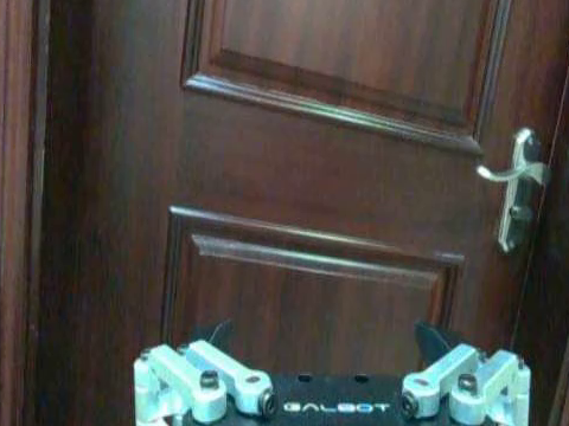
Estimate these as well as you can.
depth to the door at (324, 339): 596 millimeters
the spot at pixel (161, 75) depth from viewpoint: 509 millimeters
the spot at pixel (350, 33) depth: 524 millimeters
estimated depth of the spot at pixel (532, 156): 575 millimeters
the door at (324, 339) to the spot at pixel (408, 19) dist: 373 millimeters
